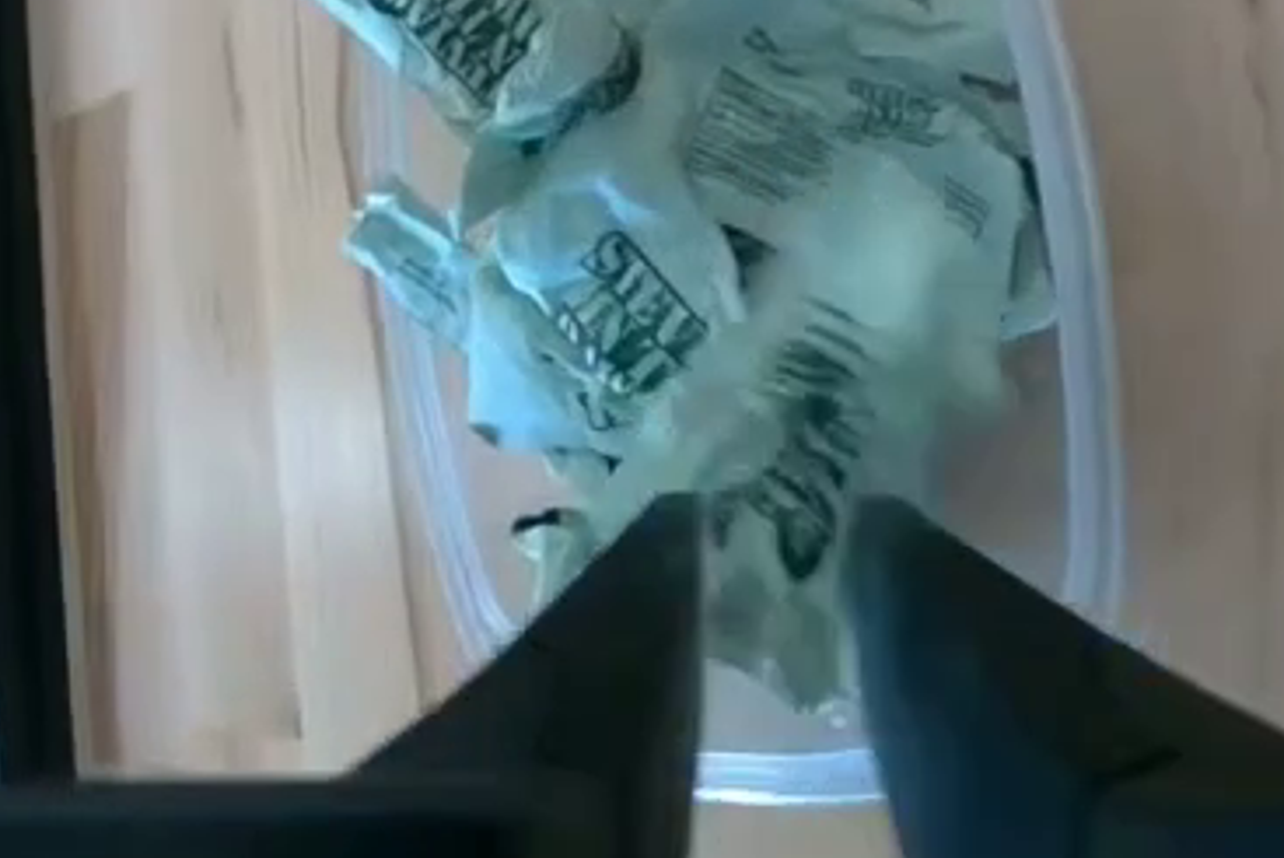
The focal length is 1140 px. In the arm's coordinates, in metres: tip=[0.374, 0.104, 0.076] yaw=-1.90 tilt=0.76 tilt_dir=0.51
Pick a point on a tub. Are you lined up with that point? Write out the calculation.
Tub: at (1065, 372)
Where the gripper would land if lowered straight down: (1009, 529)
Gap right in the picture: about 0.011 m
Gap up in the picture: about 0.022 m
Picture right, in the arm's axes = (cos(yaw), sin(yaw)) = (cos(-1.90), sin(-1.90)) = (-0.323, -0.946)
Picture up, in the arm's axes = (-sin(yaw), cos(yaw)) = (0.946, -0.323)
Move = gap right * picture right + gap up * picture up = 0.011 * (-0.323, -0.946) + 0.022 * (0.946, -0.323) = (0.017, -0.018) m
New position = tip + move = (0.374, 0.104) + (0.017, -0.018) = (0.391, 0.086) m
Length of the move = sqrt(0.017^2 + (-0.018)^2) = 0.025 m
Lined up (within 0.02 m)? 0.025 >= 0.02, so no
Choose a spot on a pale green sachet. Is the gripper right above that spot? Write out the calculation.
Pale green sachet: at (795, 464)
Where the gripper would land if lowered straight down: (1009, 529)
Gap right in the picture: about -0.009 m
Gap up in the picture: about 0.008 m
Picture right, in the arm's axes = (cos(yaw), sin(yaw)) = (cos(-1.90), sin(-1.90)) = (-0.323, -0.946)
Picture up, in the arm's axes = (-sin(yaw), cos(yaw)) = (0.946, -0.323)
Move = gap right * picture right + gap up * picture up = -0.009 * (-0.323, -0.946) + 0.008 * (0.946, -0.323) = (0.010, 0.006) m
New position = tip + move = (0.374, 0.104) + (0.010, 0.006) = (0.384, 0.110) m
Length of the move = sqrt(0.010^2 + 0.006^2) = 0.012 m
Lined up (within 0.02 m)? 0.012 < 0.02, so yes
